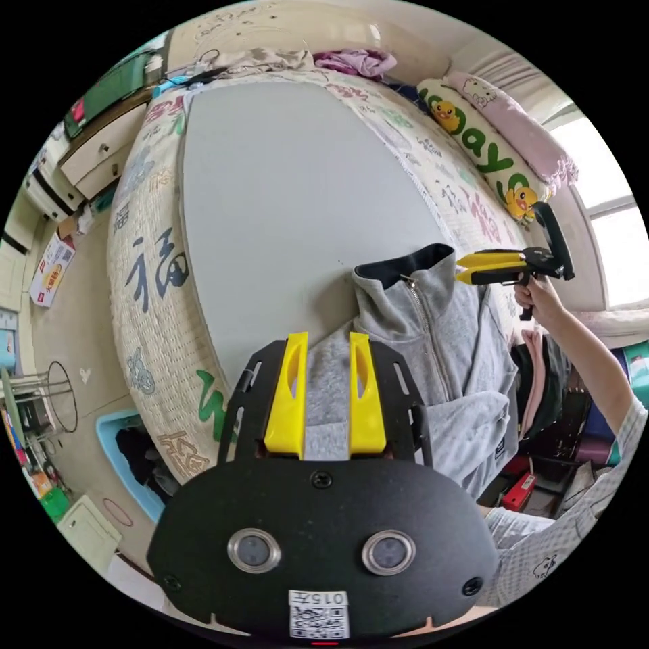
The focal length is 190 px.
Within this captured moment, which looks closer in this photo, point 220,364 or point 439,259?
point 220,364

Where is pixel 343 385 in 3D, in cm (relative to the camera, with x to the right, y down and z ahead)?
(2.1, 6.7, 22.8)

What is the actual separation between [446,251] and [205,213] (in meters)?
0.39

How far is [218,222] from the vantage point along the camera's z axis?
0.21m

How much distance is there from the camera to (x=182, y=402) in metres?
0.20

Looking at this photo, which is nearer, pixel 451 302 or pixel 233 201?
pixel 233 201

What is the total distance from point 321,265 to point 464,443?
1.451 feet

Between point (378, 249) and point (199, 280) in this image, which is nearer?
point (199, 280)

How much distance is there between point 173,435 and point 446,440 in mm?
456

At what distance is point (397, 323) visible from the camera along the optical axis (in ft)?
0.81

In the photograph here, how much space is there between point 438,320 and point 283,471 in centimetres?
32.1

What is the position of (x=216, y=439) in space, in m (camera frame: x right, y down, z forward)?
(-0.144, 0.142, 0.200)

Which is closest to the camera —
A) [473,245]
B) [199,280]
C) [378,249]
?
[199,280]

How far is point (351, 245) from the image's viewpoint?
0.863 feet

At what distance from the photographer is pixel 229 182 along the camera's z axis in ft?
0.71

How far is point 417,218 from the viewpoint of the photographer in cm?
31.8

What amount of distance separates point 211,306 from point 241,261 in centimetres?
6.7

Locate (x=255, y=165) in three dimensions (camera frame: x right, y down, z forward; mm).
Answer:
(-118, -274, 230)

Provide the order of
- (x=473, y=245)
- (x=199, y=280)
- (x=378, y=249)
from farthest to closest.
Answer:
(x=473, y=245) > (x=378, y=249) > (x=199, y=280)

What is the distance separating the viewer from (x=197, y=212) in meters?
0.20

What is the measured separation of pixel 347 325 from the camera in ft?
0.80

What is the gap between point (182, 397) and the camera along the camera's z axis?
0.655 ft

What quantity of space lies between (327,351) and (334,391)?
0.05m
